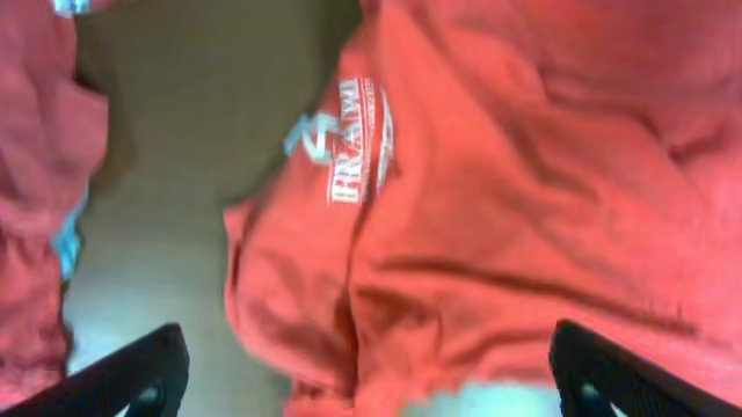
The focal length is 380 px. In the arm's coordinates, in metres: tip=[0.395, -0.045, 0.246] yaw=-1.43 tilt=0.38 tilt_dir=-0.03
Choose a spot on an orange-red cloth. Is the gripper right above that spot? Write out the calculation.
Orange-red cloth: at (52, 114)
Where the gripper would land: (352, 223)
Gap right in the image ~ -0.235 m
Gap up in the image ~ 0.088 m
Image right, in the arm's axes = (cos(yaw), sin(yaw)) = (cos(-1.43), sin(-1.43)) = (0.140, -0.990)
Image up, in the arm's axes = (-sin(yaw), cos(yaw)) = (0.990, 0.140)
Move = gap right * image right + gap up * image up = -0.235 * (0.140, -0.990) + 0.088 * (0.990, 0.140) = (0.054, 0.245) m
Goal = tip + move = (0.395, -0.045) + (0.054, 0.245) = (0.449, 0.200) m
Distance to move = sqrt(0.054**2 + 0.245**2) = 0.251 m
Lined up (within 0.02 m)? 0.251 >= 0.02, so no
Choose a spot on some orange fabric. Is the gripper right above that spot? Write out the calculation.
Orange fabric: at (552, 213)
Where the gripper would land: (352, 223)
Gap right in the image ~ 0.192 m
Gap up in the image ~ 0.009 m
Image right, in the arm's axes = (cos(yaw), sin(yaw)) = (cos(-1.43), sin(-1.43)) = (0.140, -0.990)
Image up, in the arm's axes = (-sin(yaw), cos(yaw)) = (0.990, 0.140)
Move = gap right * image right + gap up * image up = 0.192 * (0.140, -0.990) + 0.009 * (0.990, 0.140) = (0.036, -0.189) m
Goal = tip + move = (0.395, -0.045) + (0.036, -0.189) = (0.431, -0.234) m
Distance to move = sqrt(0.036**2 + (-0.189)**2) = 0.192 m
Lined up (within 0.02 m)? 0.192 >= 0.02, so no
